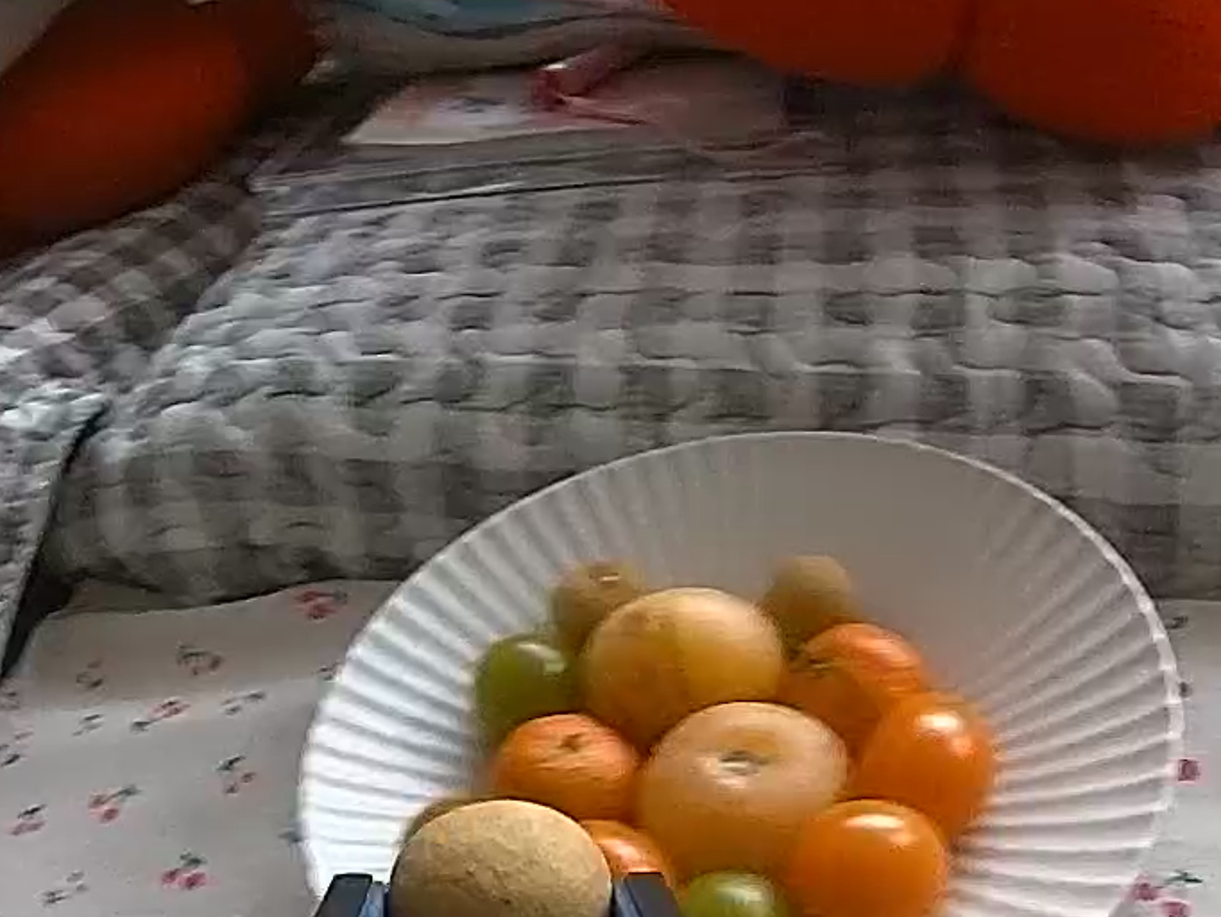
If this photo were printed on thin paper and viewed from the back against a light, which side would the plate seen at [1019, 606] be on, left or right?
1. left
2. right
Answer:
1.
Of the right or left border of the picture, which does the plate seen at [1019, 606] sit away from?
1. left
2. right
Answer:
1.
